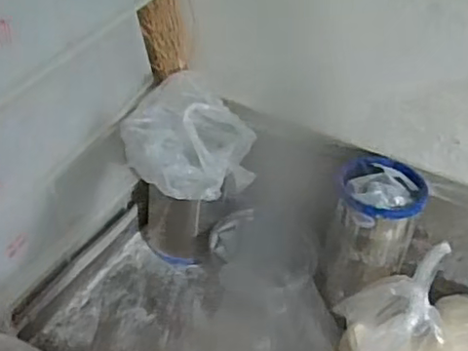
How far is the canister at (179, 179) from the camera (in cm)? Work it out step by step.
Opposite edges: (188, 70), (188, 264)
True size ≈ 23.9 cm
Size in pixels = 264 − 70 = 194 px
Focal length ≈ 620 px
Depth = focal length × true size / size in pixels = 620 × 23.9 / 194 = 76.4 cm
